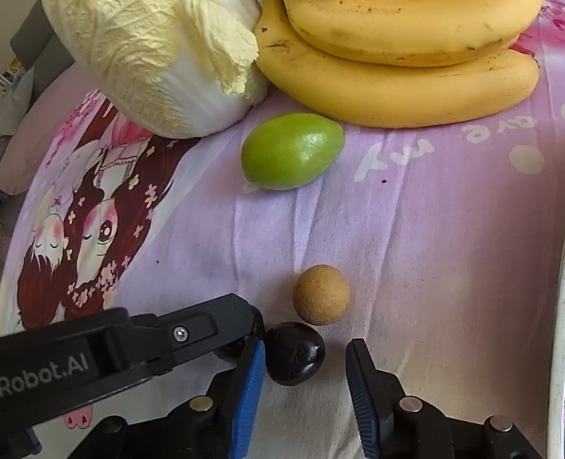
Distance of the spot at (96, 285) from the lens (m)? Approx. 0.221 m
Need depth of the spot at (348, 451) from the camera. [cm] Approx. 10.4 cm
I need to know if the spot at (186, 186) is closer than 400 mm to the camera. Yes
